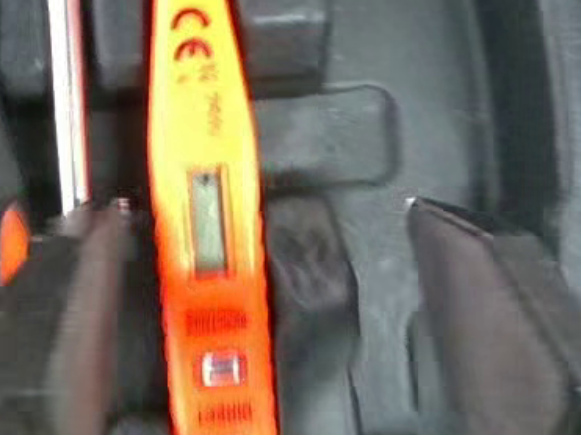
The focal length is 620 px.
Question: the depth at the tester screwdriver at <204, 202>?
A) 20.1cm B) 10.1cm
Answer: B

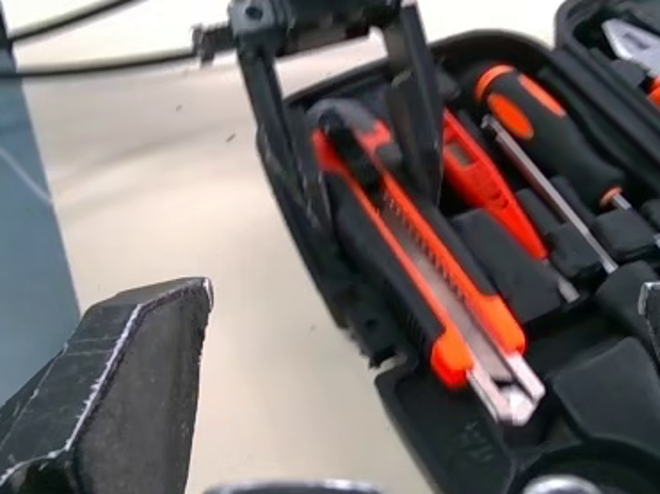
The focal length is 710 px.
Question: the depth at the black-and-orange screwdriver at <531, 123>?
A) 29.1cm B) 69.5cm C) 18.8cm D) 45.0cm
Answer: A

